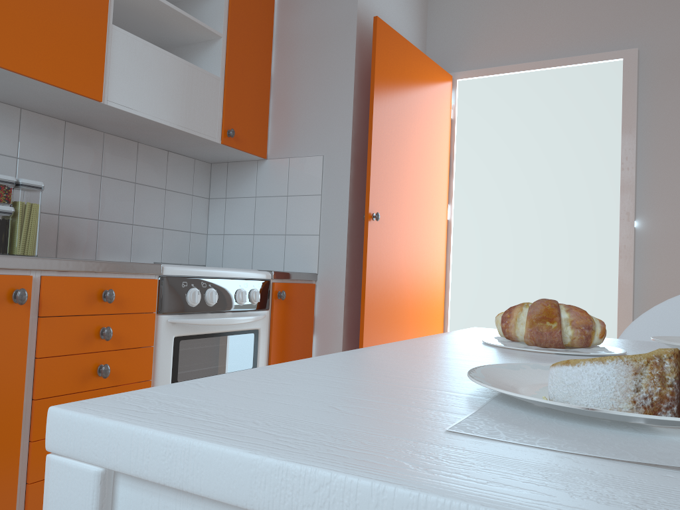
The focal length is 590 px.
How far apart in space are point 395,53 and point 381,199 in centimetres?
71

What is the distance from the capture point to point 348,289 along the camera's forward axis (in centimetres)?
267

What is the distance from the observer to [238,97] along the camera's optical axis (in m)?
2.68

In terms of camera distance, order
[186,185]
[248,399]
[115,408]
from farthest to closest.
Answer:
[186,185] > [248,399] > [115,408]

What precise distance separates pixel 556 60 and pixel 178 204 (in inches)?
82.6

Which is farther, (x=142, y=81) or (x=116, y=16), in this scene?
(x=116, y=16)

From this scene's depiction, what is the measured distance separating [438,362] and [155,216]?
238 centimetres

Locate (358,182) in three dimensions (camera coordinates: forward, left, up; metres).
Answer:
(2.74, -0.17, 0.30)

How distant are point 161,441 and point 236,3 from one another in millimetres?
2692

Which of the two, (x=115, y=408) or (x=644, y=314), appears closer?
(x=115, y=408)

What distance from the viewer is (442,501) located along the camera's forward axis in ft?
0.66

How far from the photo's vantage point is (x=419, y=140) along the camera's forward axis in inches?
118

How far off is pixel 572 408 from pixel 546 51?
3255 millimetres

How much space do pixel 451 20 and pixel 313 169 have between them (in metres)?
1.42

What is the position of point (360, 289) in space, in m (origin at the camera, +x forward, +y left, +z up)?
(2.78, -0.18, -0.20)

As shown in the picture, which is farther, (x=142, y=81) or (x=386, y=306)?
(x=386, y=306)

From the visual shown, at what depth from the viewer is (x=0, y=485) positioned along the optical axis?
1.41 m

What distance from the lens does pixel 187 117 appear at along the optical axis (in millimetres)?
2413

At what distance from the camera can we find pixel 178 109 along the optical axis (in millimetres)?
2365

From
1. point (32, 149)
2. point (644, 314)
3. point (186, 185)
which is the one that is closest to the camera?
point (644, 314)

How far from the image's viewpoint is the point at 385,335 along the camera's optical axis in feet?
8.94

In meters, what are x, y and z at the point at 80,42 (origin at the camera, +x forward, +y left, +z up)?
(1.94, 0.80, 0.68)

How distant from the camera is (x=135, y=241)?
8.64 feet
